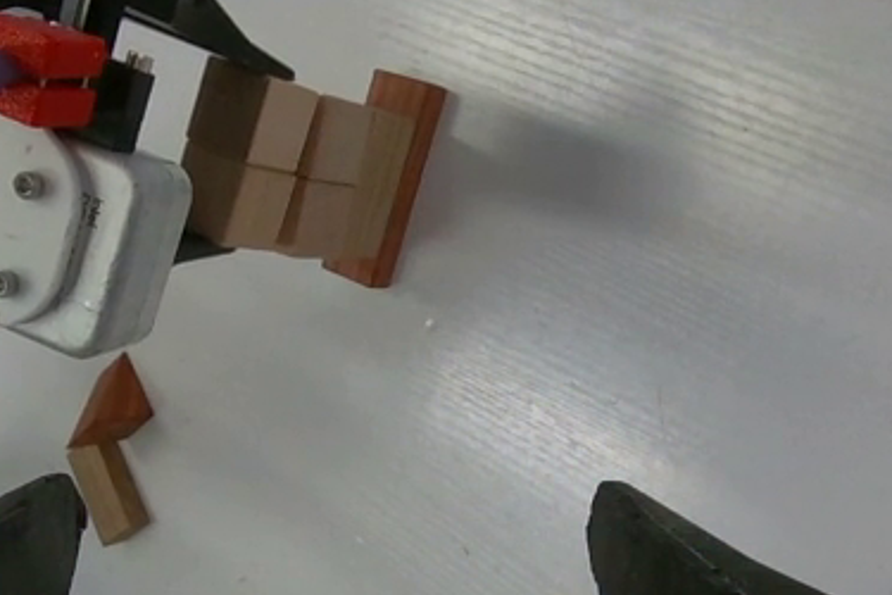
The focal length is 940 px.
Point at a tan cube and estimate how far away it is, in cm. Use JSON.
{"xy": [253, 120], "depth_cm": 31.5}
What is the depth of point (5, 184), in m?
0.207
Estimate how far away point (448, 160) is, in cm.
39.7
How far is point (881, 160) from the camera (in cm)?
30.2
